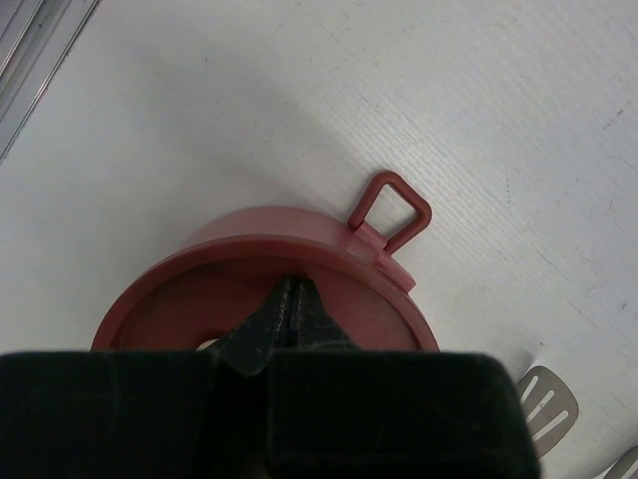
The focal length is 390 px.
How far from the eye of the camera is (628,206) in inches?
8.44

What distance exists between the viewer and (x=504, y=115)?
0.199 meters

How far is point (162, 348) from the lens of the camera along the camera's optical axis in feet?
0.508

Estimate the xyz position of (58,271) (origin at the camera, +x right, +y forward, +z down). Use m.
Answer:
(-0.146, 0.223, 0.016)

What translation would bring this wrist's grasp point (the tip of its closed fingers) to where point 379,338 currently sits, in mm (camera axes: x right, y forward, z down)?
(32, 3, 20)

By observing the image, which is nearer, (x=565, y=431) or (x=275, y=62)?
(x=275, y=62)

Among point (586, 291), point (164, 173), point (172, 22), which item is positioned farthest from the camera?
point (586, 291)

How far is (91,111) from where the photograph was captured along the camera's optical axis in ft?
0.647

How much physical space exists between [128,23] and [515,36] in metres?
0.187

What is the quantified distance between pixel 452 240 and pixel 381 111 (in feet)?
0.268

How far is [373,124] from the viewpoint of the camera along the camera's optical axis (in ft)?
0.657

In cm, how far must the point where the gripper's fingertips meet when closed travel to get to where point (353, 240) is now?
5.0

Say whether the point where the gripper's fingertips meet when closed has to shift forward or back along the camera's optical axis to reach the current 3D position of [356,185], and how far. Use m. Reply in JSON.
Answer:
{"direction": "forward", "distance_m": 0.060}

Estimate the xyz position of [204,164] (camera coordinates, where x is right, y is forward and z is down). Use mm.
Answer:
(-56, 206, -42)

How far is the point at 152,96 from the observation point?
195 millimetres

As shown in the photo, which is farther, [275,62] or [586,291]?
[586,291]

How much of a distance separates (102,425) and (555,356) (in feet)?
0.913

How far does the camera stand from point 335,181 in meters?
0.209

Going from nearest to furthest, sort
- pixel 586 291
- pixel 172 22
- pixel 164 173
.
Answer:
pixel 172 22 < pixel 164 173 < pixel 586 291

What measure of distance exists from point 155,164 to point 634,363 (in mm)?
313

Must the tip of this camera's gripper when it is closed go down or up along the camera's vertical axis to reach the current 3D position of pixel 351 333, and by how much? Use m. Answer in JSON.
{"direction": "down", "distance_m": 0.018}

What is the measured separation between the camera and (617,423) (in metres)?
0.260

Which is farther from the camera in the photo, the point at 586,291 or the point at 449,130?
the point at 586,291

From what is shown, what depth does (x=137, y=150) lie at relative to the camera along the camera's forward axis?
0.666 feet

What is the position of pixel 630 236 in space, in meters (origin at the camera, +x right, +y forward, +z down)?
(0.181, 0.220, -0.004)

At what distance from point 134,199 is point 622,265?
0.919ft

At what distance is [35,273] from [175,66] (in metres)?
0.143
